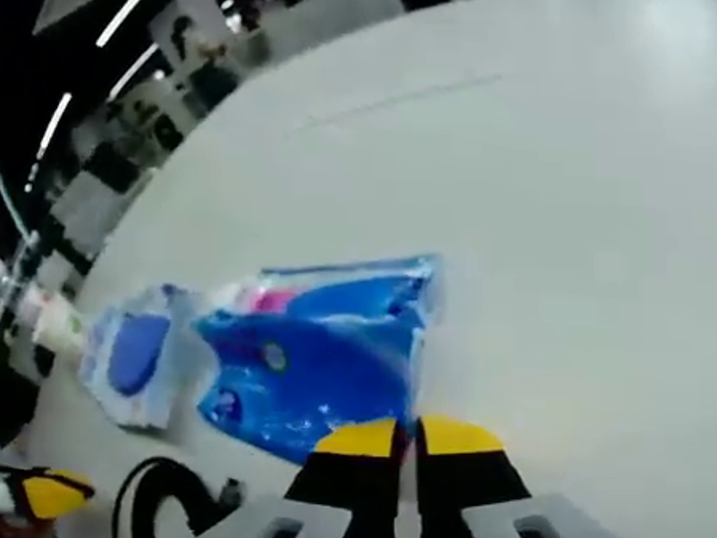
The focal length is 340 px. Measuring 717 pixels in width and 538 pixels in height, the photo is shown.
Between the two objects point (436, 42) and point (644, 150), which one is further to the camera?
point (436, 42)

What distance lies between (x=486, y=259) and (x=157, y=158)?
14.571ft

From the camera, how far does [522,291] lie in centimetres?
14.3

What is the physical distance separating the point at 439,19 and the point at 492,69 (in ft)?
1.194

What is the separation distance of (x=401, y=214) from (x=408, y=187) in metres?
0.026

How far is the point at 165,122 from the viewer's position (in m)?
3.263

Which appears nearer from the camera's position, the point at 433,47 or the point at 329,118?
the point at 329,118

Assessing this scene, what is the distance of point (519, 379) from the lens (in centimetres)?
12.1

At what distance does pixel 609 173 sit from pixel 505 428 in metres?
0.159

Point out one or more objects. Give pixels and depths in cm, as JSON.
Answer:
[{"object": "pack", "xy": [134, 352], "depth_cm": 23.9}, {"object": "glossy blue packet", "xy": [310, 355], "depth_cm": 14.8}]

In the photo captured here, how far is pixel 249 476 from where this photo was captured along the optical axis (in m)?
0.144

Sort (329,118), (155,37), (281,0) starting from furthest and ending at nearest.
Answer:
(155,37) > (281,0) > (329,118)

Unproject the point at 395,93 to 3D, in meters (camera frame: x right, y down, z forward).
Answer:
(0.037, -0.196, 0.342)

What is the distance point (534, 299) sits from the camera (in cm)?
13.8

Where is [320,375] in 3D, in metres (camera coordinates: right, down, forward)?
(-0.018, 0.048, 0.147)

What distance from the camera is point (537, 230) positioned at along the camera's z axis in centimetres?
15.9

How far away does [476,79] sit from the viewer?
293 millimetres

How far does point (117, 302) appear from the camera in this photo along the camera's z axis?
352 millimetres
